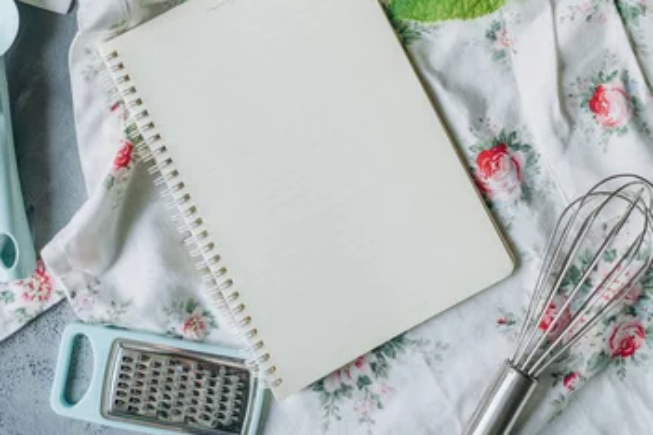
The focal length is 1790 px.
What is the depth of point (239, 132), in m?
0.987
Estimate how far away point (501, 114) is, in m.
0.995
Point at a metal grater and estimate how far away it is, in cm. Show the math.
Position in the image: (160, 385)
Endpoints: (56, 365), (261, 406)
Size in the image = √((261 - 56)² + (406 - 365)²) = 209 px
Real size ≈ 11.4 cm
Depth = focal length · real size / size in the image = 1790 · 11.4 / 209 = 97.6 cm
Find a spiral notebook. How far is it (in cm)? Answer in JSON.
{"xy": [307, 160], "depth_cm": 98.7}
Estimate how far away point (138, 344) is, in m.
0.984
